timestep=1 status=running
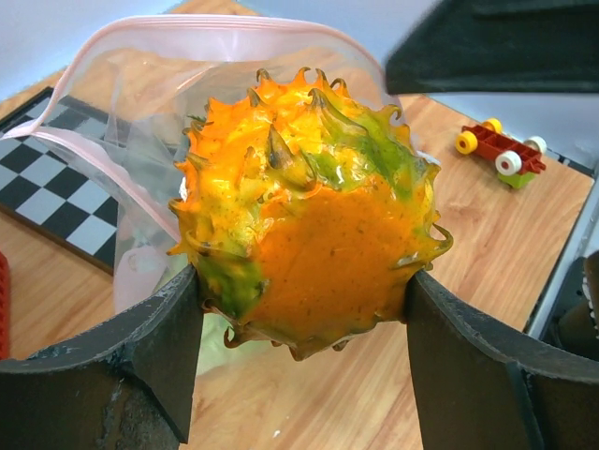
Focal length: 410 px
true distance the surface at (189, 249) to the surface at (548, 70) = 4.8in
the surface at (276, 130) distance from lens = 4.5in
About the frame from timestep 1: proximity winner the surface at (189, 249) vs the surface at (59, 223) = the surface at (189, 249)
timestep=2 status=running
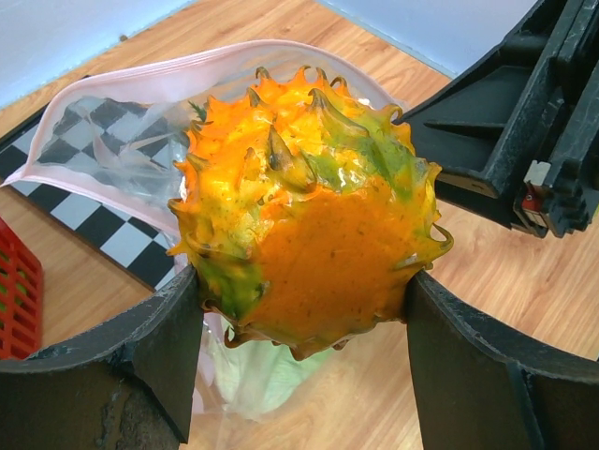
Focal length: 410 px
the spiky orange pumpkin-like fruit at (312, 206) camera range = 4.2in
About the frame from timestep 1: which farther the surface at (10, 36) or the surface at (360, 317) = the surface at (10, 36)
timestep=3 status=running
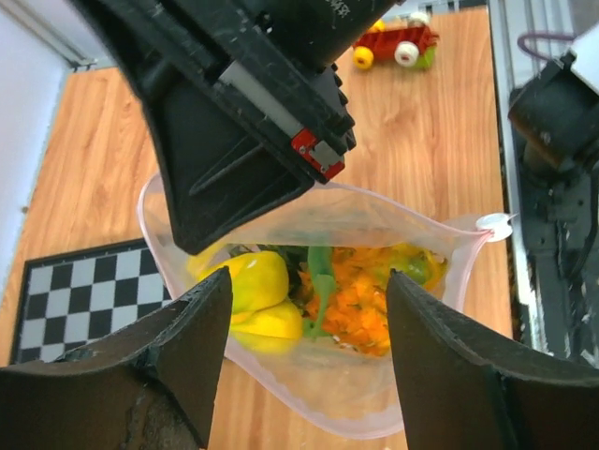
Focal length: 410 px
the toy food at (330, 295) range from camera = 10.7in
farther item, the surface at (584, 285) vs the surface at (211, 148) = the surface at (584, 285)
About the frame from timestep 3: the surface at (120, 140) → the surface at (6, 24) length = 10.7in
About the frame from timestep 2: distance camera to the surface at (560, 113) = 6.2in
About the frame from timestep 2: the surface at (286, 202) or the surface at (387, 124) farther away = the surface at (387, 124)
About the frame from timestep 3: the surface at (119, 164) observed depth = 25.0in
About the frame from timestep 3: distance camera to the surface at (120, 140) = 25.7in
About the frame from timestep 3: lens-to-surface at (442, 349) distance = 3.3in
